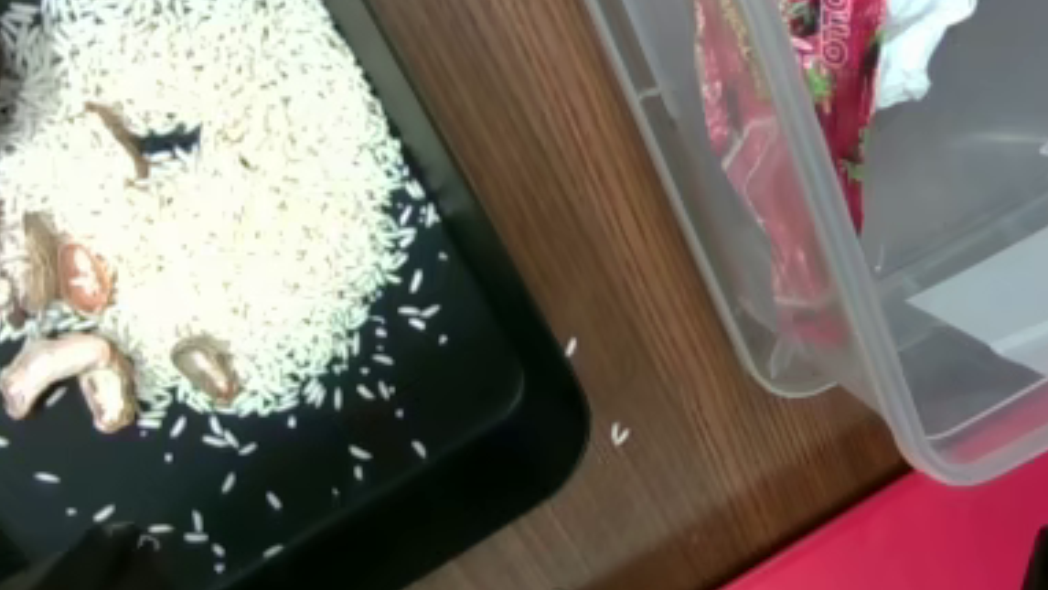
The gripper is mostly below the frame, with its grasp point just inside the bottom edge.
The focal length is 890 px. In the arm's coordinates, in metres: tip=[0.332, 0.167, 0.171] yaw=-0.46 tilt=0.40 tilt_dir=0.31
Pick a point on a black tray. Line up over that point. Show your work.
Black tray: at (371, 528)
Going straight down, the gripper lands at: (420, 265)
Error right in the picture ~ -0.018 m
Error up in the picture ~ -0.081 m
Picture right, in the arm's axes = (cos(yaw), sin(yaw)) = (cos(-0.46), sin(-0.46)) = (0.896, -0.444)
Picture up, in the arm's axes = (-sin(yaw), cos(yaw)) = (0.444, 0.896)
Move = error right * picture right + error up * picture up = -0.018 * (0.896, -0.444) + (-0.081) * (0.444, 0.896) = (-0.052, -0.065) m
Target = tip + move = (0.332, 0.167) + (-0.052, -0.065) = (0.280, 0.102) m
Distance to move = sqrt((-0.052)**2 + (-0.065)**2) = 0.083 m
Lined up already (within 0.02 m)? 0.083 >= 0.02, so no
